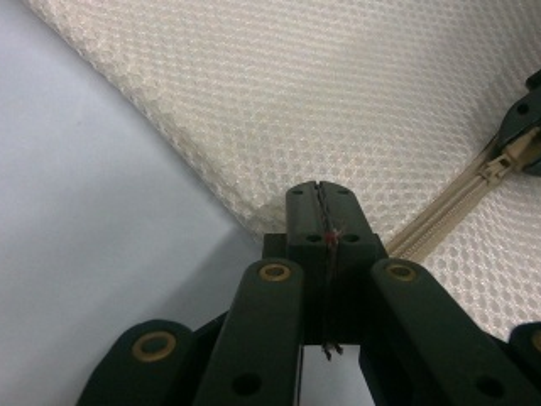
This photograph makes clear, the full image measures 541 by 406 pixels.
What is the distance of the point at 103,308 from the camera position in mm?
99

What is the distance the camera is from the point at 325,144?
0.392 ft

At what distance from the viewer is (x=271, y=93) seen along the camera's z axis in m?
0.125

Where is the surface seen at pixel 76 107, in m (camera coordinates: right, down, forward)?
(-0.061, -0.030, 0.118)

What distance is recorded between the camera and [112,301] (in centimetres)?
10.0

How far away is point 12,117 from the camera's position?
0.115m

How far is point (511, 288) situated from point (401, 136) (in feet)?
0.189

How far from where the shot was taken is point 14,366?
93mm

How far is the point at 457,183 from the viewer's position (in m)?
0.122

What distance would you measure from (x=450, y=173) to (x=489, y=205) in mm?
17

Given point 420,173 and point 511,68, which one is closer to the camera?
point 420,173

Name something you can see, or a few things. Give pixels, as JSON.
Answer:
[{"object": "mesh bag", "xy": [398, 102]}]

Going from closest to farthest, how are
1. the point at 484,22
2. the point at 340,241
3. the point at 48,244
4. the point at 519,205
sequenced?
the point at 340,241 → the point at 48,244 → the point at 519,205 → the point at 484,22

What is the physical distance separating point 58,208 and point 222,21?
0.276 feet

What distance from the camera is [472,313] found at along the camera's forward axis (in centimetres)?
9.7

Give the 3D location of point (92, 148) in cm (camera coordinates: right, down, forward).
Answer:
(-5.5, -1.7, 11.4)

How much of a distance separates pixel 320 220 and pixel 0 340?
86 millimetres

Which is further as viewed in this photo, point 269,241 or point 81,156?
point 81,156
